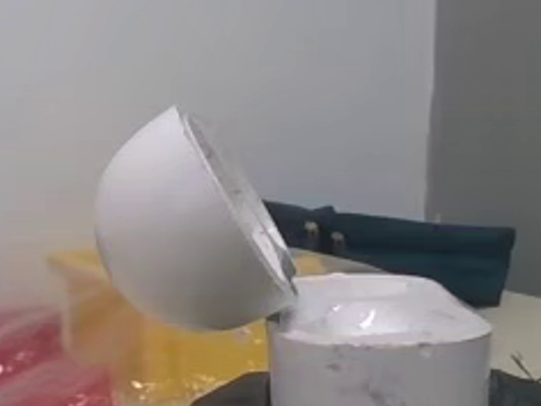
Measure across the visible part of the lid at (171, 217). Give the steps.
Actual span ≈ 1.9 cm
Opposite edges: (124, 147), (243, 324)
Apparent span = √((243 − 124)² + (324 − 147)²) = 213 px
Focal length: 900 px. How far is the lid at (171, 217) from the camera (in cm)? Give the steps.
Distance = focal length × actual span ÷ apparent span = 900 × 1.9 ÷ 213 = 8.0 cm
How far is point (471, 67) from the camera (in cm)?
91.9
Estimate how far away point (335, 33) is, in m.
0.846
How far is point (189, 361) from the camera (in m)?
0.542
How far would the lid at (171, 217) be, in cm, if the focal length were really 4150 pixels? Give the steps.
Distance = focal length × actual span ÷ apparent span = 4150 × 1.9 ÷ 213 = 37.0 cm
